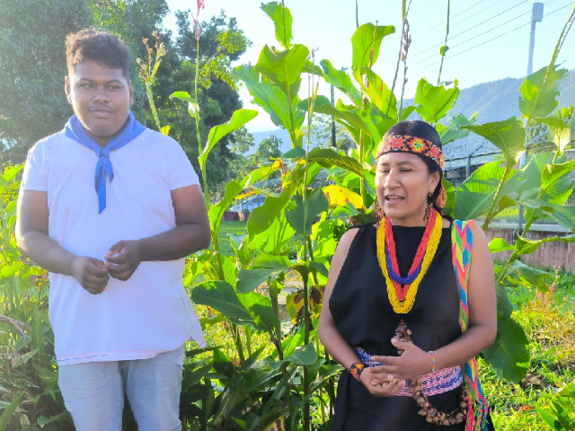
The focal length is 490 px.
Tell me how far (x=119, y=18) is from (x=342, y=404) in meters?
17.7

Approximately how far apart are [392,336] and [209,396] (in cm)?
90

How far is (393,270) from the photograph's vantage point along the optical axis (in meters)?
1.40

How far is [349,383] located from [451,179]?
6.88 meters

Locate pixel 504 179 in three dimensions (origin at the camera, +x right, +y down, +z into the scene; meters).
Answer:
(0.74, -0.12, 1.68)

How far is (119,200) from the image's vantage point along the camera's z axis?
58.3 inches

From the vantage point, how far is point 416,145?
4.49ft

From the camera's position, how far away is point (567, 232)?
6891 millimetres

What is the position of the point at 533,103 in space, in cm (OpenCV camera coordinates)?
(86, -39, 173)

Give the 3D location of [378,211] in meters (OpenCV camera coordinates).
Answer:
(0.28, -0.01, 1.50)

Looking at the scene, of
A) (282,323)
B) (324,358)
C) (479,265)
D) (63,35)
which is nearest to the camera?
(479,265)

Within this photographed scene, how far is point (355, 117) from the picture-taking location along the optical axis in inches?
62.3

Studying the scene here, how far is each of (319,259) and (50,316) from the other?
923 millimetres

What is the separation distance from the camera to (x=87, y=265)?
1.32 metres

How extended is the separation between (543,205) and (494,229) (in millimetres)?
6927

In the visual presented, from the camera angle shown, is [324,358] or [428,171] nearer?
[428,171]

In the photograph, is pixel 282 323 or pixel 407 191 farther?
pixel 282 323

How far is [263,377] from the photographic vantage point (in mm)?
1887

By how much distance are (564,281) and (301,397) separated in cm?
460

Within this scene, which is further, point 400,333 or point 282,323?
point 282,323

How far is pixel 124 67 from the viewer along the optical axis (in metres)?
1.55

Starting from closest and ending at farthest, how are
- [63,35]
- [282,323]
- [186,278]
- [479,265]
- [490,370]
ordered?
[479,265], [186,278], [490,370], [282,323], [63,35]

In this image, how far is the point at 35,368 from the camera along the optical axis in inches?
73.4
